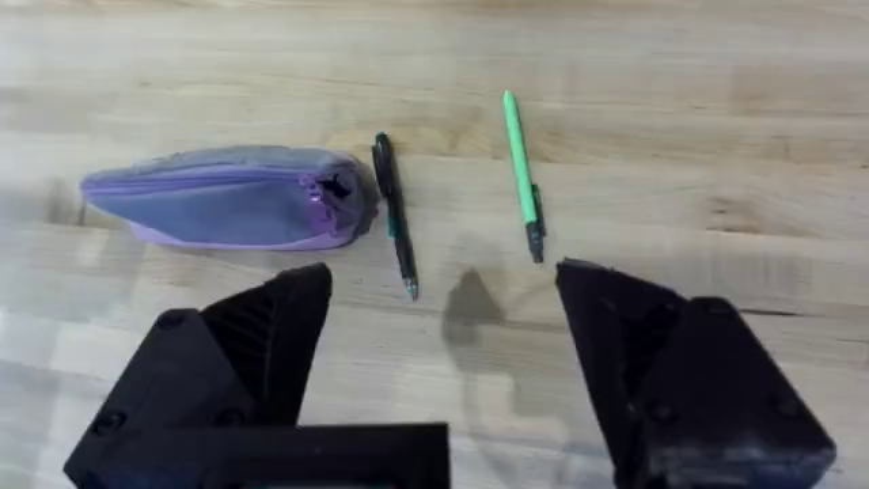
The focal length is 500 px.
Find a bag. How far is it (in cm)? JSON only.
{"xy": [224, 198], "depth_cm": 36.4}
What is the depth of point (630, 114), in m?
0.400
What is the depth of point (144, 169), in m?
0.373
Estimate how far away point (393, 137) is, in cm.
43.5
